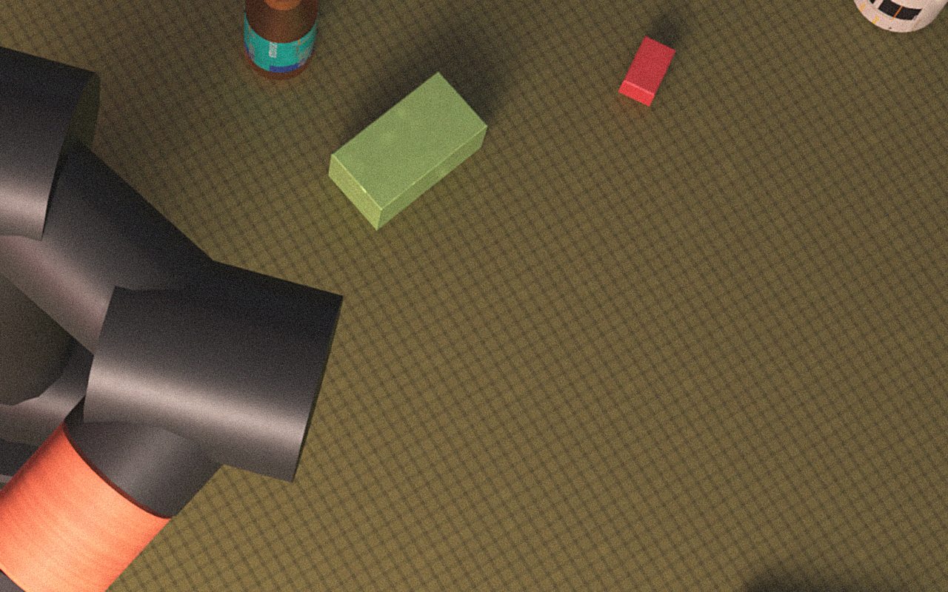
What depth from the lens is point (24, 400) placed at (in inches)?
56.16

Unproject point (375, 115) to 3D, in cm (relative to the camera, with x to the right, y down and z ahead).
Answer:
(-7.0, -12.9, 165.7)

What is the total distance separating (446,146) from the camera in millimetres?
1607

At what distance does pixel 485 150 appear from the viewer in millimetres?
1658

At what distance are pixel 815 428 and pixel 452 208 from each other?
30.0 centimetres

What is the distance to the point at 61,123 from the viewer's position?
1.085 metres

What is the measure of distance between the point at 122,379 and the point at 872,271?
0.727 meters

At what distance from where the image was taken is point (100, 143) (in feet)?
5.344

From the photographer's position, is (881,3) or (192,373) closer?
(192,373)

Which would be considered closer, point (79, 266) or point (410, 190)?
point (79, 266)

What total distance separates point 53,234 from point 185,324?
76 millimetres

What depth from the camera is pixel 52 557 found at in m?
1.122

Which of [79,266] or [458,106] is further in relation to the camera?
[458,106]

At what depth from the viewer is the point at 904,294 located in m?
1.661

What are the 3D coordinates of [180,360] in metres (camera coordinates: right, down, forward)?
(-0.140, 0.031, 1.097)

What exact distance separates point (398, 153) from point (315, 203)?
7.5 centimetres

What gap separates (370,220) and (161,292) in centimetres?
53.1

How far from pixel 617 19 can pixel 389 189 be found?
0.233 meters

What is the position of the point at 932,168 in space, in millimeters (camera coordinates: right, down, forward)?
(336, -94, 1691)

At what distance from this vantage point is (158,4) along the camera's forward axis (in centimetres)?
166.3

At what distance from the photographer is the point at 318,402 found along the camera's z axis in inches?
62.72
